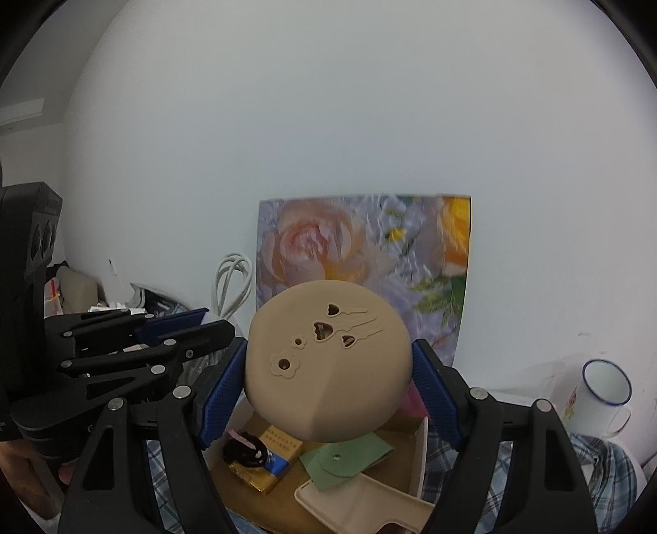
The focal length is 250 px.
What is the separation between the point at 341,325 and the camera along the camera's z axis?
0.113 m

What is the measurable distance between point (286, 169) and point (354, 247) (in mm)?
158

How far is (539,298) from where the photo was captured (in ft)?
0.831

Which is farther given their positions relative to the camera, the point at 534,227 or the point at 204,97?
the point at 204,97

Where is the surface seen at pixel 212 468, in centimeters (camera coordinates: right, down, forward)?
(-14.3, 23.9, 21.9)

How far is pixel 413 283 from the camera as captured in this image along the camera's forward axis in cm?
27.8

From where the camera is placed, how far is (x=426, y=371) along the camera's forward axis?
9.2 centimetres

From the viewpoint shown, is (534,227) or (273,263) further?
(273,263)

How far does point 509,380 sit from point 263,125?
0.564 metres

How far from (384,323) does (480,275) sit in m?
0.240

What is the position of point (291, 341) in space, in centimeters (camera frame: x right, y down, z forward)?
(-1.6, 2.9, 10.7)

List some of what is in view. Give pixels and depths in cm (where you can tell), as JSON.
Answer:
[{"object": "green pouch", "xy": [349, 456], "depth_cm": 22.9}, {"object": "beige tray", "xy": [370, 505]}, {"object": "enamel mug", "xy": [600, 394]}]

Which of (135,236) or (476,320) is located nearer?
(476,320)

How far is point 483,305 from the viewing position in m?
0.291

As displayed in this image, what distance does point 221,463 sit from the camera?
22.9 cm

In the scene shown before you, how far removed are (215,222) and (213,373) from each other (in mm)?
405

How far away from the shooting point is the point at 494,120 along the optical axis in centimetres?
21.5

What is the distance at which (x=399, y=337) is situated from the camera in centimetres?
10.9
